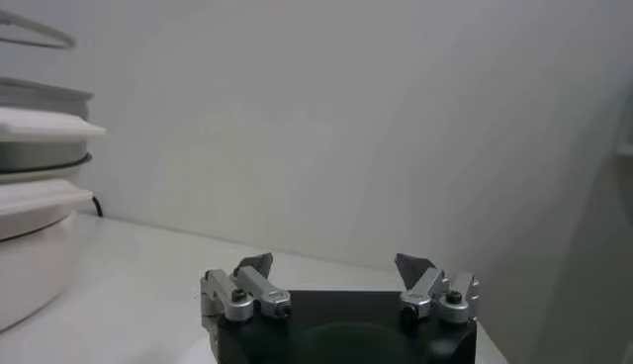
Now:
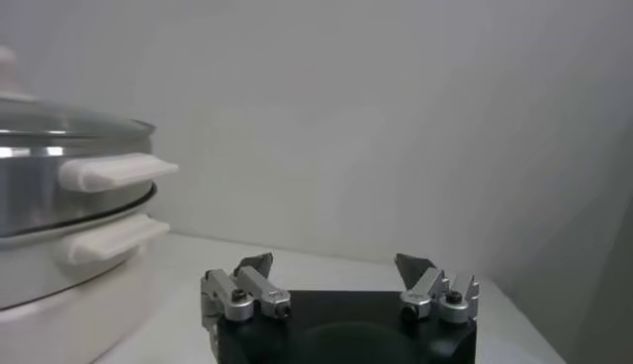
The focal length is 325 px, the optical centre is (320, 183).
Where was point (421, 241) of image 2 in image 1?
[381, 240]
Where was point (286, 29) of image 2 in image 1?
[253, 17]
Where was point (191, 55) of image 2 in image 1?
[157, 38]
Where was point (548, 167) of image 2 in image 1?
[508, 169]
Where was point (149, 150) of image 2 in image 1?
[82, 116]
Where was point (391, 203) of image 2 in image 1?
[351, 198]
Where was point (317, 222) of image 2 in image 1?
[276, 215]
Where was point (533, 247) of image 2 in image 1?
[493, 251]
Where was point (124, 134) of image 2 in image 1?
[46, 89]
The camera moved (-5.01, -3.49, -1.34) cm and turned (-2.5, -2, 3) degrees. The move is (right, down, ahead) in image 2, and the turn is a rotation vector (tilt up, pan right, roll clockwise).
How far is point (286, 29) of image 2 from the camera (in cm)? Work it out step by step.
Same point in image 1: (253, 17)
Lens distortion: small
Corrected for the turn = (253, 17) rotated by (2.5, 2, -3) degrees = (254, 4)
Shift in x = 254 − 286 = -32 px
Pixels from centre = 254 − 320 = -66 px
Depth = (focal length × move right − pixels from centre × move ahead) ÷ shift = (325 × (-5.01) − (-66) × (-1.34)) ÷ (-32) = (-1628.25 − 88.44) ÷ (-32) = -1716.69 ÷ (-32) = 53.6 cm
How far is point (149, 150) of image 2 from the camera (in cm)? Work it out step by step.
Same point in image 1: (82, 116)
Lens distortion: small
Corrected for the turn = (82, 116) rotated by (2.5, 2, -3) degrees = (94, 115)
Shift in x = 94 − 149 = -55 px
Pixels from centre = 94 − 320 = -226 px
Depth = (focal length × move right − pixels from centre × move ahead) ÷ shift = (325 × (-5.01) − (-226) × (-1.34)) ÷ (-55) = (-1628.25 − 302.84) ÷ (-55) = -1931.09 ÷ (-55) = 35.1 cm
